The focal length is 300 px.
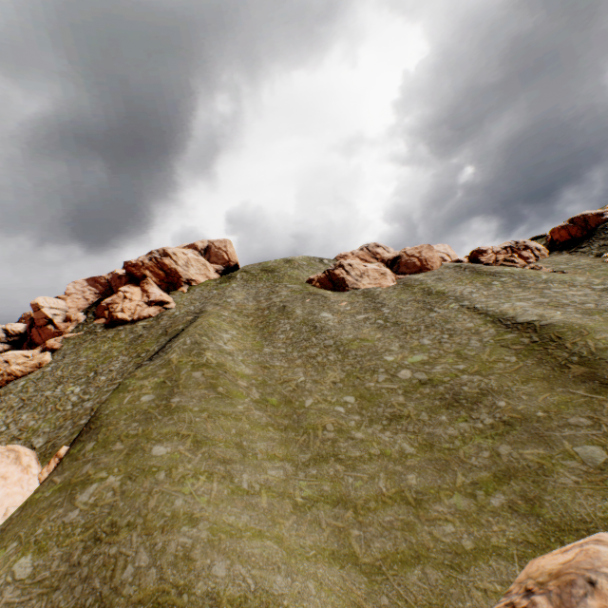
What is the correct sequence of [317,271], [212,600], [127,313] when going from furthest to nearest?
[317,271] > [127,313] > [212,600]

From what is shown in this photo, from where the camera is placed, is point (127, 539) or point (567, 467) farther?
point (567, 467)

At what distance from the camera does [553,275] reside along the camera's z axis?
4031cm

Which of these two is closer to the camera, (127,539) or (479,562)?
(479,562)

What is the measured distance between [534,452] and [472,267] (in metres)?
38.4

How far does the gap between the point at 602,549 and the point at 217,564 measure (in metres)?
14.1

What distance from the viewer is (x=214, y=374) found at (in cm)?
2883

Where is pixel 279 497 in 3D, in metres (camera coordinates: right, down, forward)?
(-1.33, 10.60, 16.67)

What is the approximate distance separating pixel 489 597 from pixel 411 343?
73.3ft

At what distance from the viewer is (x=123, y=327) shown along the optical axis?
5566 centimetres

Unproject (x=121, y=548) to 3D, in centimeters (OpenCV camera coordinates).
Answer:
(-807, 1080, 1342)

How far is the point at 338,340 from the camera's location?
35.9 metres

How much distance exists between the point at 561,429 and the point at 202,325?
35901mm

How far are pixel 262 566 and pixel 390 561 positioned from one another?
5590 millimetres

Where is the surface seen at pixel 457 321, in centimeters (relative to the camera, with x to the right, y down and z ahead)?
(1697, 194, 3362)

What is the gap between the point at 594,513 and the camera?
13141 mm

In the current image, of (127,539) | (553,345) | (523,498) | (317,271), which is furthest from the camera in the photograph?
(317,271)

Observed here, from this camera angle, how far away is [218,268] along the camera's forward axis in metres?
75.2

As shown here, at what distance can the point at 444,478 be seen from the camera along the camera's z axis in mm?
16938

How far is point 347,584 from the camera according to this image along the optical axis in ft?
40.6

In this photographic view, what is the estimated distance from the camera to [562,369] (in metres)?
21.8

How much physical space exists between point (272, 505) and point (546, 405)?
58.8 ft

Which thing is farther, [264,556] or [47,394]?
[47,394]
